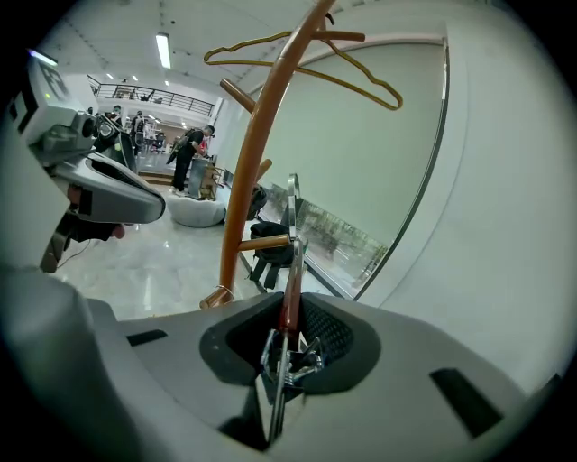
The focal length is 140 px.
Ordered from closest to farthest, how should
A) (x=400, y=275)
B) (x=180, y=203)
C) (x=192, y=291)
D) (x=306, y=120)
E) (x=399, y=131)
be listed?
1. (x=400, y=275)
2. (x=399, y=131)
3. (x=192, y=291)
4. (x=306, y=120)
5. (x=180, y=203)

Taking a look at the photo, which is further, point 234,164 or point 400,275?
point 234,164

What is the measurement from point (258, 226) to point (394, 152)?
1.059 meters

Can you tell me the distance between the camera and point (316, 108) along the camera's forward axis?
100.3cm

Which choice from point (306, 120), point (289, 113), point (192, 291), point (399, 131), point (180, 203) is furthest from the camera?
point (180, 203)

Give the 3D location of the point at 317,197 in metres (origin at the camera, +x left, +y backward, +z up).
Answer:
(-0.202, -1.006, 0.220)

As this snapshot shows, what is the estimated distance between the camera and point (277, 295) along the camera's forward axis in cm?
10.0

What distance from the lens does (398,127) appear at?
22.33 inches

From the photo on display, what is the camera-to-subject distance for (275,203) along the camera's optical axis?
1702mm

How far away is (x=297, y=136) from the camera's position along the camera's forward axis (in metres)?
1.181

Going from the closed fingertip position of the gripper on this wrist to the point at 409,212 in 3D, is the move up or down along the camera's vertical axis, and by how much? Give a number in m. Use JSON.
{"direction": "up", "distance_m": 0.124}

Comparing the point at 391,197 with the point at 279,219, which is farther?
the point at 279,219

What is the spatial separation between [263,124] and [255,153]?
4.1cm

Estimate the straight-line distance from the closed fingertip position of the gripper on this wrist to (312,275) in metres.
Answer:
1.091

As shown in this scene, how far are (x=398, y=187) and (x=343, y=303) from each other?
2.652 ft

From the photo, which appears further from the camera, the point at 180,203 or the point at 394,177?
the point at 180,203

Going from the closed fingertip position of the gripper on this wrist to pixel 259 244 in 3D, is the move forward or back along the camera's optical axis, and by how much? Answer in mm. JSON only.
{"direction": "forward", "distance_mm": 113}

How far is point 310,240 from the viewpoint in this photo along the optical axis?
4.392ft

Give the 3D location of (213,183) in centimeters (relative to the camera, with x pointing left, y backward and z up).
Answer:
(183.9, -284.7, 99.9)

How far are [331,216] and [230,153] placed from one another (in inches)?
113.86

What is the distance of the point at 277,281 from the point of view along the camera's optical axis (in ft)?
3.291

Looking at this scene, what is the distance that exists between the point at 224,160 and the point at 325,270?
3290mm

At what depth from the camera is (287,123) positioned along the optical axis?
131.3 cm

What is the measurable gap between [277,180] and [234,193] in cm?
129.0

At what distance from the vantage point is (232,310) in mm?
71

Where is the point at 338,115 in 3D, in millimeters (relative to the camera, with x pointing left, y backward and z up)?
(-369, -849, 868)

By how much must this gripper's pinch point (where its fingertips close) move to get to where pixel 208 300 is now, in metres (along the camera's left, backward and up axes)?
(0.122, -0.069, -0.062)
